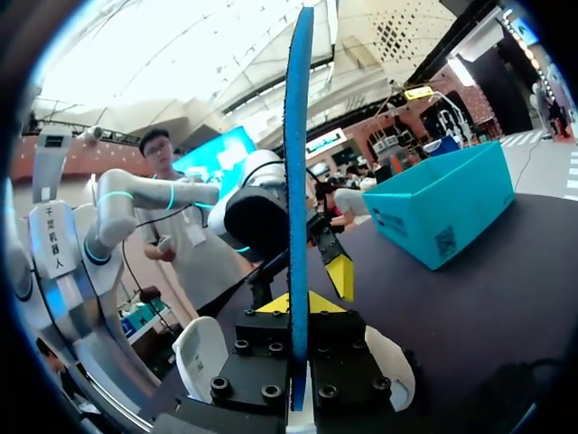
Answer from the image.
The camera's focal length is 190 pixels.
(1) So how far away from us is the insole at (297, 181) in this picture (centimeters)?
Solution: Close to 6.4 cm.
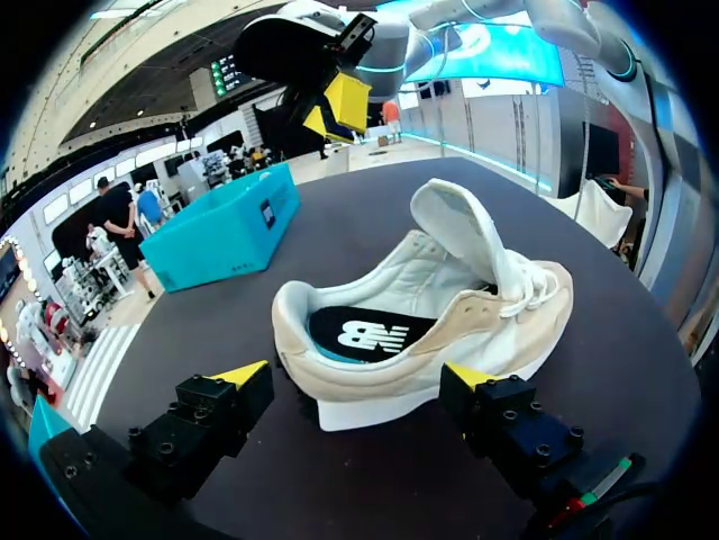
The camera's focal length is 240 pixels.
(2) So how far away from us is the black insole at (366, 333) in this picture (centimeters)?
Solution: Close to 15.6 cm.
